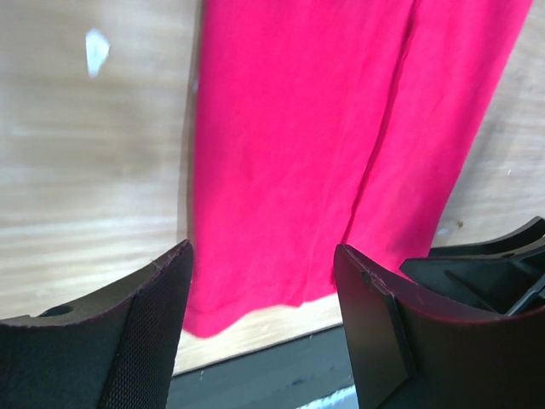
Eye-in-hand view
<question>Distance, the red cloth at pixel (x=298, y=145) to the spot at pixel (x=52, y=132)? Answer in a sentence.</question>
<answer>Measured point to point, the red cloth at pixel (x=298, y=145) and the spot at pixel (x=52, y=132) are 13.3 cm apart.</answer>
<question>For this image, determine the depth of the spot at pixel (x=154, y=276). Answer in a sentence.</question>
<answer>Along the camera's viewing axis, the spot at pixel (x=154, y=276) is 9.9 cm out.</answer>
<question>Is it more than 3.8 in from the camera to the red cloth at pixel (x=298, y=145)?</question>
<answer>yes</answer>
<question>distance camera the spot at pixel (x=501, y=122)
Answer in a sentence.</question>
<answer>The z-distance from the camera to the spot at pixel (x=501, y=122) is 31.6 cm.</answer>
